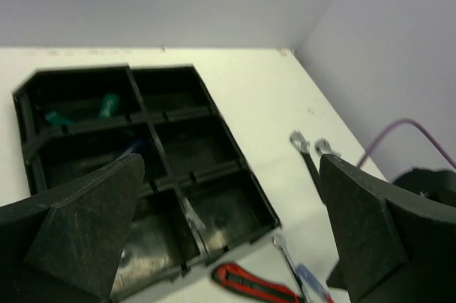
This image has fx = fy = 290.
State the distance between the gripper fingertips and the red-black utility knife at (x=230, y=276).
Options: 48 inches | 26 inches | 14 inches | 8 inches
14 inches

Figure out the distance from the fingertips to the silver spanner at (x=279, y=239).
Options: 2 inches | 5 inches | 17 inches | 9 inches
17 inches

Find the left/right offset of the tray at (x=204, y=206) relative to the tips of the gripper.
Options: right: 2 inches | left: 2 inches
left: 2 inches

What forward advance puts the fingertips level with the tray at (x=204, y=206)? Measure in inches. Round it.
5 inches

